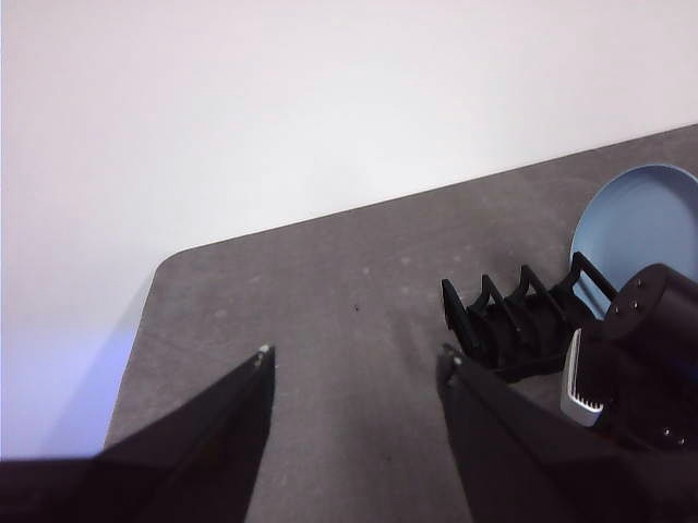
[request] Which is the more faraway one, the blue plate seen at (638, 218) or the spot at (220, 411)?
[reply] The blue plate seen at (638, 218).
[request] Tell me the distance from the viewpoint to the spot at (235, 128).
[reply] ~81.8 centimetres.
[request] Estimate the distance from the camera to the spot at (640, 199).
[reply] ~58.4 centimetres.
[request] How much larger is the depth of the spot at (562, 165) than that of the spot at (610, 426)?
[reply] ~59.5 centimetres.
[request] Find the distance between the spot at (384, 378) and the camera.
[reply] ~60.9 centimetres.
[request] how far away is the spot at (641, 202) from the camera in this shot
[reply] ~58.4 centimetres.
